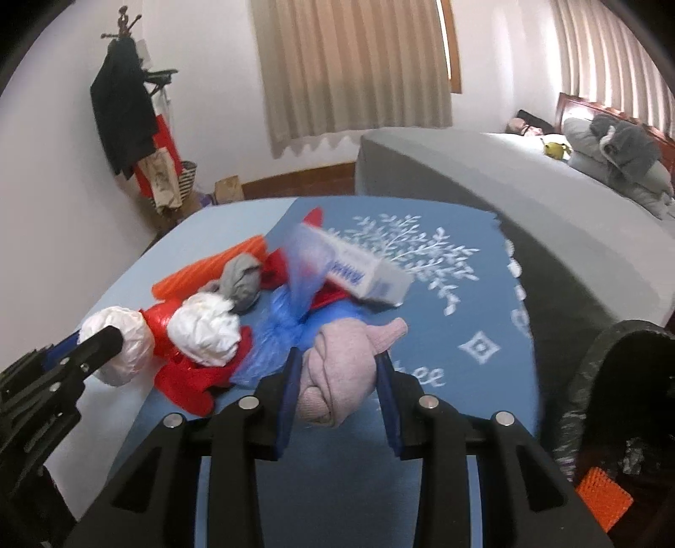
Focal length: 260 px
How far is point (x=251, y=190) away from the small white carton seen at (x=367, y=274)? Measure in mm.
2114 mm

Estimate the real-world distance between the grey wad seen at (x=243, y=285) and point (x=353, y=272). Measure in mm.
95 mm

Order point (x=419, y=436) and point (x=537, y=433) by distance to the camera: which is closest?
Point (x=419, y=436)

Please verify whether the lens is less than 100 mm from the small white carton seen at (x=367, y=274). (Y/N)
N

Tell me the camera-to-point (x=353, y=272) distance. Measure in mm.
186 mm

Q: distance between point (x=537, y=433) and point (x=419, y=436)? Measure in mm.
129 mm

